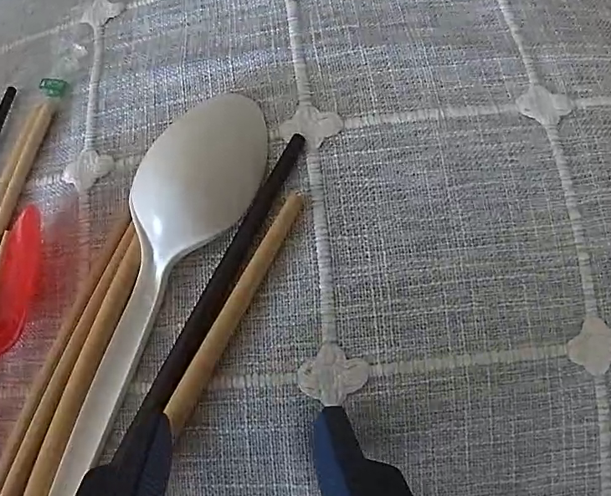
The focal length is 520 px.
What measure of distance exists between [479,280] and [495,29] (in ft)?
0.268

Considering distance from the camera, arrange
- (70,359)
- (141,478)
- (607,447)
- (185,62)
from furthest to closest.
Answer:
(185,62)
(70,359)
(607,447)
(141,478)

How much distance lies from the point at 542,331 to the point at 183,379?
3.71 inches

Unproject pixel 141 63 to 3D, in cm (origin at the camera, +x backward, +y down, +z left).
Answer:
(-16.2, -6.4, 5.4)

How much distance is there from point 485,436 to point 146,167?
11.7 centimetres

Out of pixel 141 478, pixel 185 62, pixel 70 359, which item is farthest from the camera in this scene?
pixel 185 62

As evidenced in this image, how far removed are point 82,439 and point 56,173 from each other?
8.6 cm

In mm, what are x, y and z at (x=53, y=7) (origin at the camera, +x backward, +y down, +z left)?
(-177, -101, 99)

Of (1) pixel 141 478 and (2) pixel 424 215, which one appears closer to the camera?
(1) pixel 141 478

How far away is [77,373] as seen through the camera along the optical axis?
0.131 metres

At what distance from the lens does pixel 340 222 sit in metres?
0.138

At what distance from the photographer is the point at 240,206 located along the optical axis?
0.460 feet

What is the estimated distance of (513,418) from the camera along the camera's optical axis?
11.7 cm

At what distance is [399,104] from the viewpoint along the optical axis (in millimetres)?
145

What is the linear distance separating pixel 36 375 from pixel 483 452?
12.9 centimetres

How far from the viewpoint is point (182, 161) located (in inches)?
5.62

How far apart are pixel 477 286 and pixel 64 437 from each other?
121 millimetres

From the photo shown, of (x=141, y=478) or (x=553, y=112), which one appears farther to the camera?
(x=553, y=112)

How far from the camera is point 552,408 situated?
0.381 feet

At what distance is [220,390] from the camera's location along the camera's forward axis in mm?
130

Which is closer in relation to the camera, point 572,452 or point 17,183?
point 572,452

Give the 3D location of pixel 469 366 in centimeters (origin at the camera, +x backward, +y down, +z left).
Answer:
(-12.3, 2.9, -4.2)

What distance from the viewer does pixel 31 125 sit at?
15.8 centimetres
